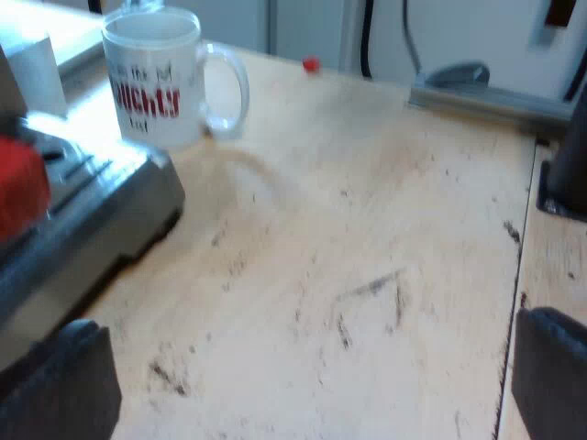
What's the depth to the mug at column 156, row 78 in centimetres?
45.3 cm
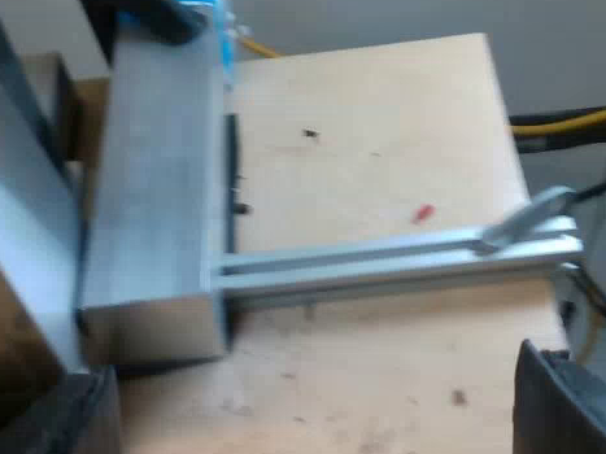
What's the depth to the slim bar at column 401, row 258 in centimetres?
53.9 cm
